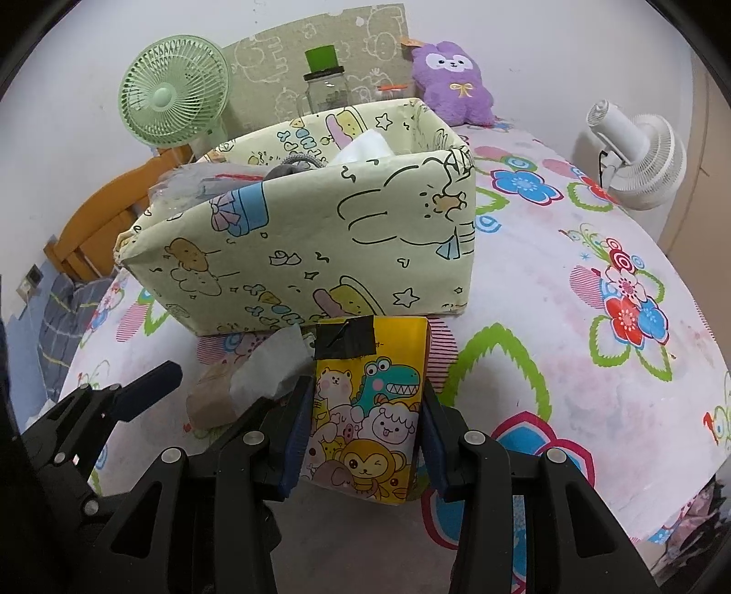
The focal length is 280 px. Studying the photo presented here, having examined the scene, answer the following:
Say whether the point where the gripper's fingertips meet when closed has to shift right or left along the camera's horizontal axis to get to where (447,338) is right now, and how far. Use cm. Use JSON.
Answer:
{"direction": "right", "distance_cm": 4.6}

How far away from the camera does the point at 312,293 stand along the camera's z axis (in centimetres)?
14.4

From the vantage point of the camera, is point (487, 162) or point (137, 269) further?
point (487, 162)

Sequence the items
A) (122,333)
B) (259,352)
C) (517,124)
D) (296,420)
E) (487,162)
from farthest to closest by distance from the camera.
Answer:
1. (517,124)
2. (487,162)
3. (122,333)
4. (259,352)
5. (296,420)

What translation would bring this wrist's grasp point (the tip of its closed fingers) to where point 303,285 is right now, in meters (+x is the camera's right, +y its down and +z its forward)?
(-0.031, -0.050, 0.010)

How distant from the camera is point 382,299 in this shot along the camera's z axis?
0.482ft

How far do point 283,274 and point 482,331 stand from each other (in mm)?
113

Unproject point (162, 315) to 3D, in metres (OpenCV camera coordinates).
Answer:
(-0.197, 0.002, 0.226)

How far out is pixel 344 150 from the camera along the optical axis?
0.645 ft

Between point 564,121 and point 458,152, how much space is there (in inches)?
29.96

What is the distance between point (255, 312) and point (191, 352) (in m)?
0.08

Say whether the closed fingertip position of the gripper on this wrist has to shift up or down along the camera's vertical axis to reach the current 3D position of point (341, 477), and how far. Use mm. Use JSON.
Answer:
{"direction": "down", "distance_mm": 29}

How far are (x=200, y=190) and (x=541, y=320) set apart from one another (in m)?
0.21

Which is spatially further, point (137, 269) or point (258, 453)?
point (137, 269)

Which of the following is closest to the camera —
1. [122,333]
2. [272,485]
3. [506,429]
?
[272,485]

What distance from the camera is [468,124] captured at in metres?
0.41

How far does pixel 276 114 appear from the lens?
0.50 metres

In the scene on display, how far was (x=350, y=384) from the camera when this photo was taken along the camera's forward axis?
0.11 metres

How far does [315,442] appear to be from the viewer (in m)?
0.11

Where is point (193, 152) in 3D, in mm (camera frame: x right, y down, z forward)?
(-429, -407, 529)

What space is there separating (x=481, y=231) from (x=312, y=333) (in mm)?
151

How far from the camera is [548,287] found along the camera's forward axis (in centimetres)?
15.9

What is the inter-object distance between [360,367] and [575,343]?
128 millimetres

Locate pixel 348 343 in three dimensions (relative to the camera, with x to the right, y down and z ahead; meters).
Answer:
(-0.006, 0.012, 0.116)

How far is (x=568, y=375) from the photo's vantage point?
0.397 ft

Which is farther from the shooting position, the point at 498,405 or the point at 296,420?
the point at 498,405

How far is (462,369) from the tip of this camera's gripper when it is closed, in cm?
5.2
